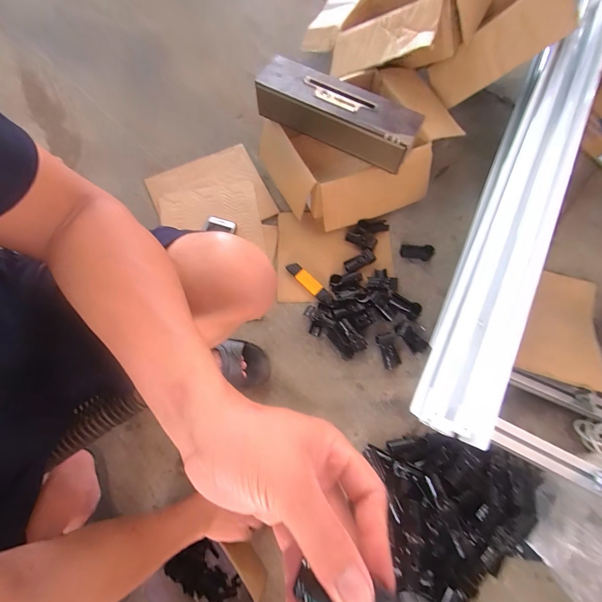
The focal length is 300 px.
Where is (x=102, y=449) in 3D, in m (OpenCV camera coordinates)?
(-0.427, 0.319, 0.636)

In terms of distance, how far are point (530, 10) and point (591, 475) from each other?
1045mm

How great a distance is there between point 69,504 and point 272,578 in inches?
15.65

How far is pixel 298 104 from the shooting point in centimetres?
67.1

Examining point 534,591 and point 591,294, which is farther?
point 591,294

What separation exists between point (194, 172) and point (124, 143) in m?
0.271

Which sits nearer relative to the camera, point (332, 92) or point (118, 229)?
point (118, 229)

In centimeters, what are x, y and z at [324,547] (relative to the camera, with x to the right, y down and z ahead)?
(1.2, 12.9, 15.4)

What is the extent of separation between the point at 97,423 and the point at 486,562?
2.397 ft

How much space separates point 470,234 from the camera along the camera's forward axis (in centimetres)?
65.5

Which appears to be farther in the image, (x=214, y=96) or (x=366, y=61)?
(x=214, y=96)

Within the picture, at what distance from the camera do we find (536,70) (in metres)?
0.805

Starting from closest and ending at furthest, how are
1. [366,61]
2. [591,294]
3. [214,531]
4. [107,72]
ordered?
[214,531] < [591,294] < [366,61] < [107,72]

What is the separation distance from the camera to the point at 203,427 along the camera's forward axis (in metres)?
0.182

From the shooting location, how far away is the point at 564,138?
26.72 inches

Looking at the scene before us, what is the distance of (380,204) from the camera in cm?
75.5

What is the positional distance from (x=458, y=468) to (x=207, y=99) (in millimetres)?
1293

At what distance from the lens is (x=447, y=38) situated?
797 millimetres

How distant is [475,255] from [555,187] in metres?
0.245

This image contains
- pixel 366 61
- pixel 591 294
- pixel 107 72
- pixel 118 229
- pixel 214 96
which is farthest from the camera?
pixel 107 72

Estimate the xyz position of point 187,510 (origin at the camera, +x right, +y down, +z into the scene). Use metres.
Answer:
(-0.166, 0.307, 0.432)

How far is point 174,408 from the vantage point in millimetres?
201

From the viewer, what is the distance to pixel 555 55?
2.470 ft
